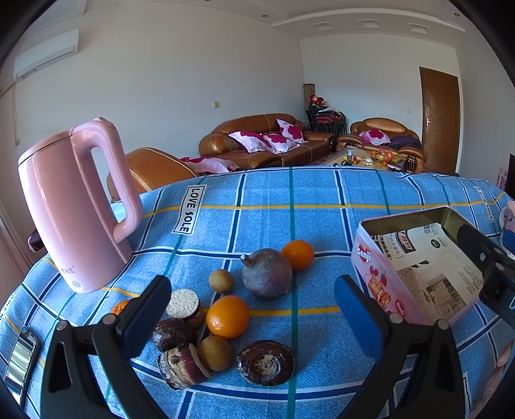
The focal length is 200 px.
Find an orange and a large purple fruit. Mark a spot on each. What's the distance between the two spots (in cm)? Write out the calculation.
Orange: pixel (228, 316), depth ≈ 14.1 cm
Large purple fruit: pixel (267, 271), depth ≈ 16.5 cm
Gap across the image ≈ 4.5 cm
Depth gap = 16.5 - 14.1 = 2.4 cm
Total distance = sqrt(gap across the image^2 + depth gap^2) = sqrt(4.5^2 + 2.4^2) = 5.1 cm
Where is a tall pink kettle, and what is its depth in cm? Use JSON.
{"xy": [83, 238], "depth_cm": 18.2}
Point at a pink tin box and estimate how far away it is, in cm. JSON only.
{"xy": [392, 274], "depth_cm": 12.8}
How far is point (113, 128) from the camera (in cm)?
17.2
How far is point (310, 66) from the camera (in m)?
3.198
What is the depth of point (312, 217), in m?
0.263
